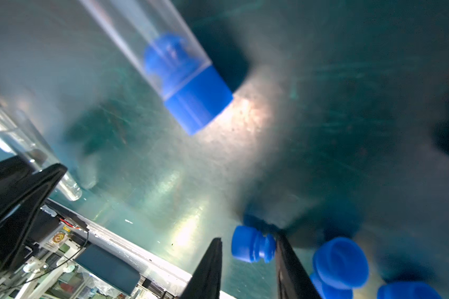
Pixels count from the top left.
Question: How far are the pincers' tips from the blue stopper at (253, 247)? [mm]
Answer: I'd put it at 10 mm.

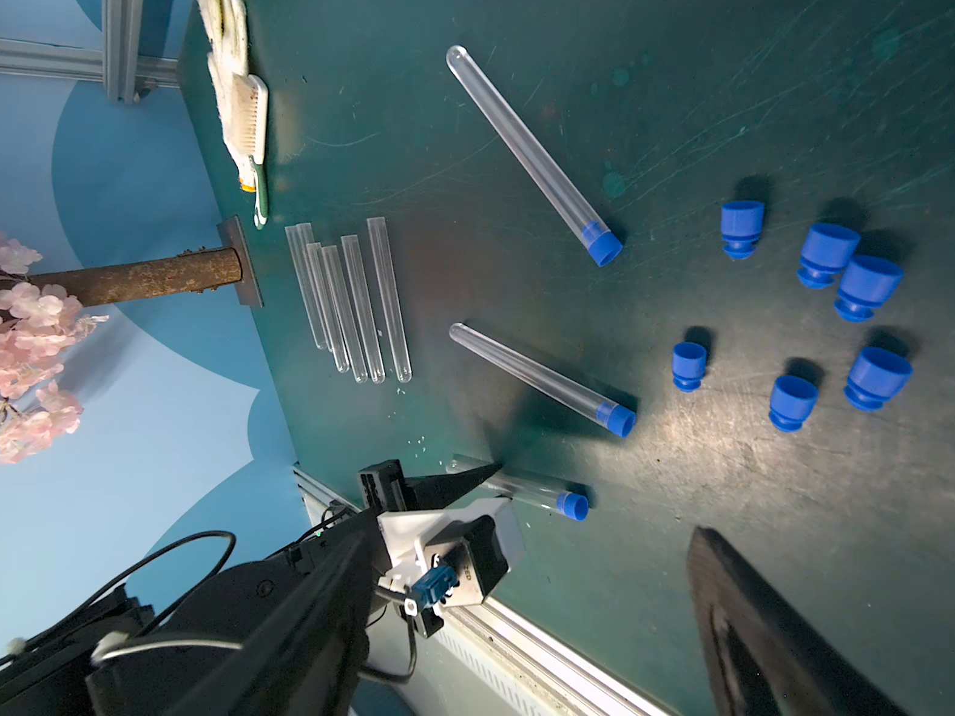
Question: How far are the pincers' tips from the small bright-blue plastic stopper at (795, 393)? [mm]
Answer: I'd put it at 135 mm.

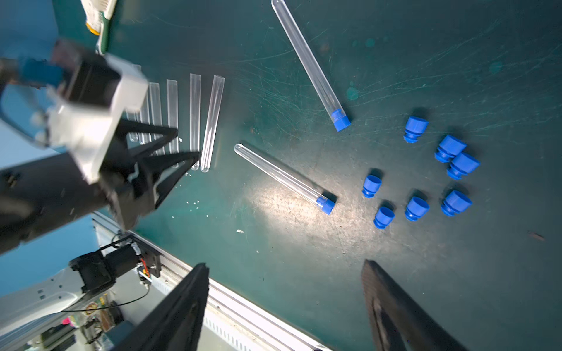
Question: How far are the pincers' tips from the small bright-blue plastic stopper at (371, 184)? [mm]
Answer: I'd put it at 145 mm.

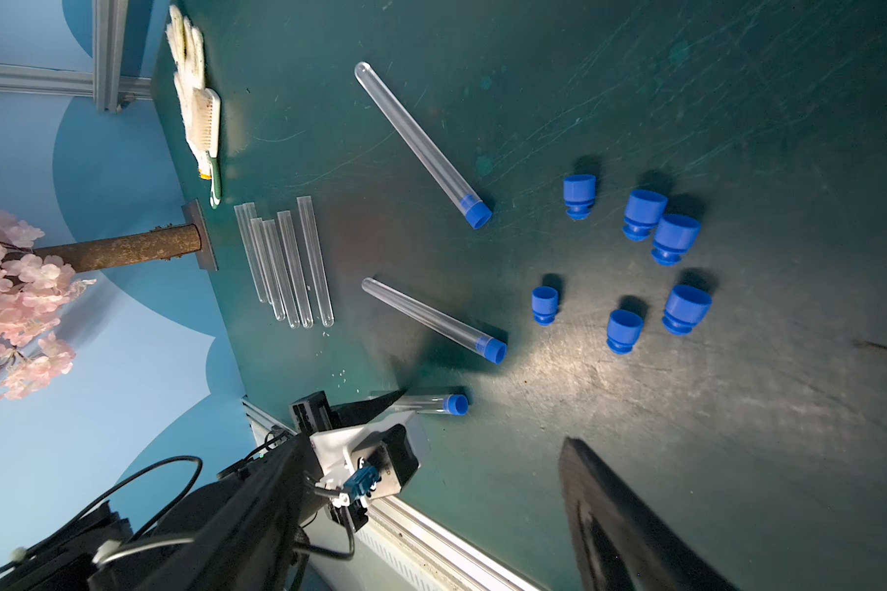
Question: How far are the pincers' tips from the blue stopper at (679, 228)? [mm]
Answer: I'd put it at 141 mm.

